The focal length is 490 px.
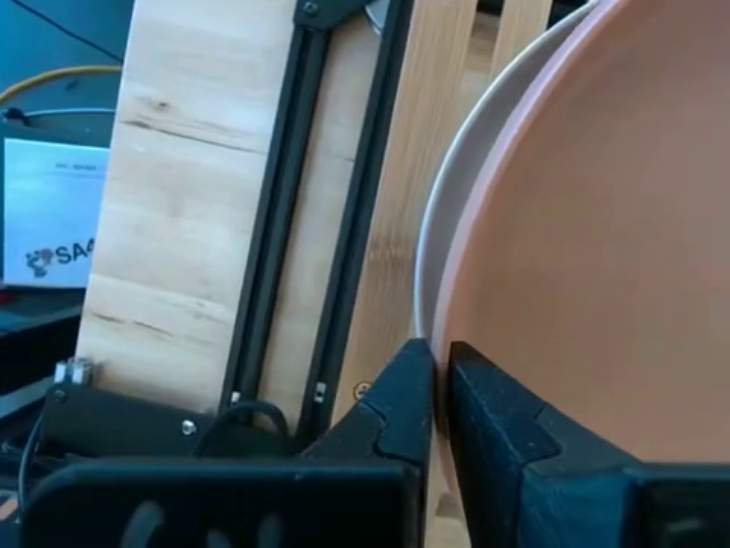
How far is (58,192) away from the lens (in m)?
1.107

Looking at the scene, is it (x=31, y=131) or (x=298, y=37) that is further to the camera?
(x=31, y=131)

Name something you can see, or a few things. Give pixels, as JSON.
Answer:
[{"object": "pale plate", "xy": [444, 229]}]

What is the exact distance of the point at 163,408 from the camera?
33.9 centimetres

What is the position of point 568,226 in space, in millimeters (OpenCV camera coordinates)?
(49, -12, 115)

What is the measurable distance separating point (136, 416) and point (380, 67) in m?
0.282

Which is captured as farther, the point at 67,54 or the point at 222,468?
the point at 67,54

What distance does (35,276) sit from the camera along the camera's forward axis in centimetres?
112.3

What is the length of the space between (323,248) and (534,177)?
24.0 centimetres

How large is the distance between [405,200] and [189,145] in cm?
23.0

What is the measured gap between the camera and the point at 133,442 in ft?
1.124

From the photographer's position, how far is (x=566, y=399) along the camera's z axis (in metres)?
0.127

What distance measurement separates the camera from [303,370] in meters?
0.348

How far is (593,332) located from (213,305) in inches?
11.08

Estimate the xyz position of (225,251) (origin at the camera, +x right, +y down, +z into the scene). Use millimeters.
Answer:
(-95, -15, 348)

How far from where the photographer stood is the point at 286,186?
1.095ft

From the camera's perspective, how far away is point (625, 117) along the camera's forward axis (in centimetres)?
11.0

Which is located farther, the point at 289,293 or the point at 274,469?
the point at 289,293
